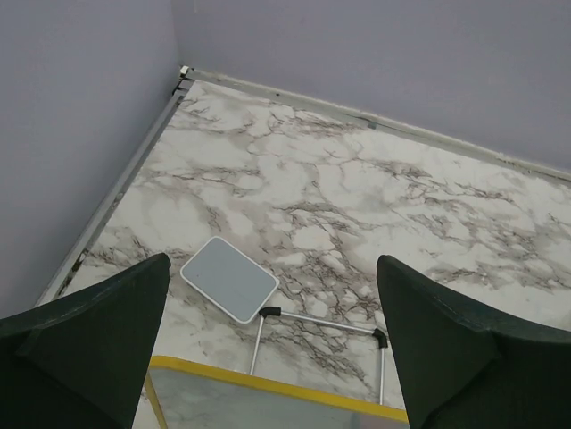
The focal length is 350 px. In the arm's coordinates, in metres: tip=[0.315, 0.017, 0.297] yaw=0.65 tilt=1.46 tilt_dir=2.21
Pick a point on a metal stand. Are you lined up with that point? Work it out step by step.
Metal stand: pixel (266, 312)
Going straight down, the gripper lands at: (243, 377)
Error right in the image ≈ 0.021 m
Error up in the image ≈ 0.069 m
Image right, in the arm's axes = (cos(yaw), sin(yaw)) = (cos(0.65), sin(0.65)) = (0.796, 0.605)
Image up, in the arm's axes = (-sin(yaw), cos(yaw)) = (-0.605, 0.796)
Move = error right × image right + error up × image up = 0.021 × (0.796, 0.605) + 0.069 × (-0.605, 0.796) = (-0.025, 0.068) m
Target = tip + move = (0.315, 0.017) + (-0.025, 0.068) = (0.290, 0.085) m
Length of the move = √((-0.025)² + 0.068²) = 0.072 m
Lined up (within 0.02 m)? 0.072 ≥ 0.02, so no
